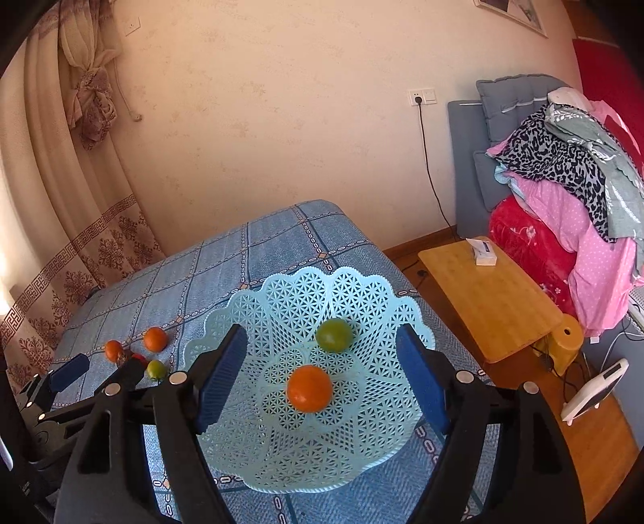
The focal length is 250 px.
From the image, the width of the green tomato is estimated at 1.3 inches.
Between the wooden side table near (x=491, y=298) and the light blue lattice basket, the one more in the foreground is the light blue lattice basket.
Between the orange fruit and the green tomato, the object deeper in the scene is the green tomato.
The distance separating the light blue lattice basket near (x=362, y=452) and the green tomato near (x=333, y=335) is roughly 4.3 inches.
